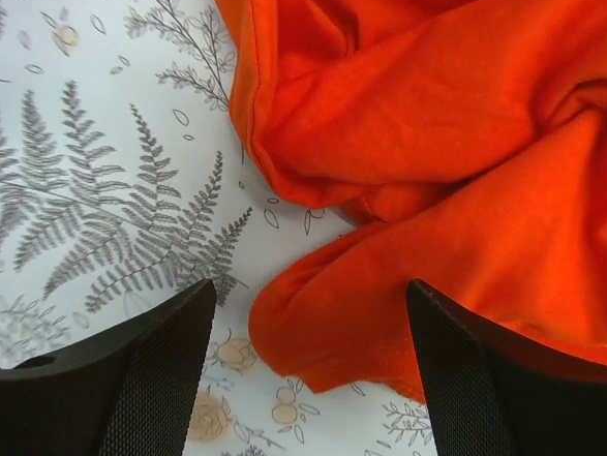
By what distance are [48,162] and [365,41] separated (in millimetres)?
149

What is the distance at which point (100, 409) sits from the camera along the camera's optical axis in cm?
7.2

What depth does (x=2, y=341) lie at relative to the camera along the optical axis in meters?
0.200

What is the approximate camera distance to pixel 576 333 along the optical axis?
0.477 ft

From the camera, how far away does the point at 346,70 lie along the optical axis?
6.21 inches

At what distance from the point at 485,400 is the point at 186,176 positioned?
0.489 ft

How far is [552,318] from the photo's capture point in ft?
0.473

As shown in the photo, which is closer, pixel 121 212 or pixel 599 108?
pixel 599 108

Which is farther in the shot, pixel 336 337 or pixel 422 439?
pixel 422 439

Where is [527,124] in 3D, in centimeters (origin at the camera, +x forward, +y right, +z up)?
(13.7, 7.7, 3.5)

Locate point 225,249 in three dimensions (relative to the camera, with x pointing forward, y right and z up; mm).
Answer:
(188, -36, -10)

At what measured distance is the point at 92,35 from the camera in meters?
0.178

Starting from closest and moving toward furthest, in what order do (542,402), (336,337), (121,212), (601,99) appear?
1. (542,402)
2. (601,99)
3. (336,337)
4. (121,212)

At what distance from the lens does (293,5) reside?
5.89 inches

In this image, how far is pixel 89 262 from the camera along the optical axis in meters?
0.192

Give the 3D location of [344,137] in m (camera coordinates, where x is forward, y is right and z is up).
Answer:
(0.150, 0.015, 0.033)

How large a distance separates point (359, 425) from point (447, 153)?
0.454 ft

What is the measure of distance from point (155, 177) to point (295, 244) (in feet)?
0.229

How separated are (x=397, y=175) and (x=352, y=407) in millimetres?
119

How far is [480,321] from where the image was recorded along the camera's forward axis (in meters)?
0.101

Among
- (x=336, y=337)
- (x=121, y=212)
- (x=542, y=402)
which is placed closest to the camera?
(x=542, y=402)

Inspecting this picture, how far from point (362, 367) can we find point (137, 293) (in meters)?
0.110

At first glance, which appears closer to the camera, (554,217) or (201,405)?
(554,217)
